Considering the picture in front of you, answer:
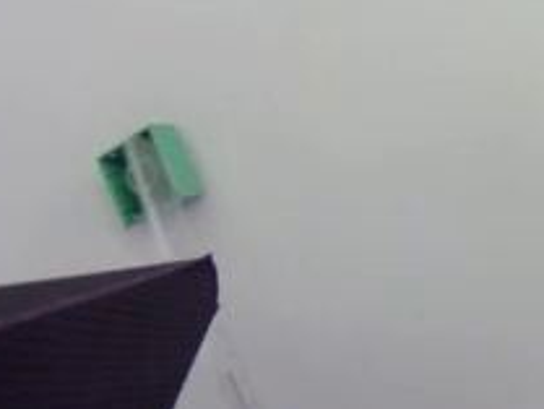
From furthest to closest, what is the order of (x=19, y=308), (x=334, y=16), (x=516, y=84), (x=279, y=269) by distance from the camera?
(x=279, y=269) > (x=334, y=16) > (x=516, y=84) > (x=19, y=308)

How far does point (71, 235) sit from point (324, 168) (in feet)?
0.44

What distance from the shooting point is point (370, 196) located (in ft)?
0.72

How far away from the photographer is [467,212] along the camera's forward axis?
0.21 meters

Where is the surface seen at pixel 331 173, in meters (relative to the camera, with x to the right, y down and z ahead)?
(0.023, -0.012, 0.226)

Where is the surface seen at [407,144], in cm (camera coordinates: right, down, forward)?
(5.0, -2.2, 21.3)

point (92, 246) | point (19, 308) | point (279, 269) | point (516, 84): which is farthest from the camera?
point (92, 246)

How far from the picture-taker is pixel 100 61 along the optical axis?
260mm

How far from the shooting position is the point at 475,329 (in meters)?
0.21

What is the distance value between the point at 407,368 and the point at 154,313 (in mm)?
160

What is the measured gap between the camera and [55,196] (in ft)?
0.92

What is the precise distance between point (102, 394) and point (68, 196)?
0.708 feet

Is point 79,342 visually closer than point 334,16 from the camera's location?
Yes

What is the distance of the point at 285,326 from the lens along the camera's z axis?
0.797 feet

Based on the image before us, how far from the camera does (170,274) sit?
0.10 meters

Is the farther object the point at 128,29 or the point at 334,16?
the point at 128,29

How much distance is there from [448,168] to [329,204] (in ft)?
0.16

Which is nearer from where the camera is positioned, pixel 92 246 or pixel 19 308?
pixel 19 308

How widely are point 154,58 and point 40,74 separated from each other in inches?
2.81

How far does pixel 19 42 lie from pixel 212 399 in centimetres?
19.8

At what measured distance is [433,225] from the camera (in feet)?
0.70

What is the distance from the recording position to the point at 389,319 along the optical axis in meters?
0.23

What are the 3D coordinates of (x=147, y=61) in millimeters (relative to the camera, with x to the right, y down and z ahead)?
(-56, -61, 250)
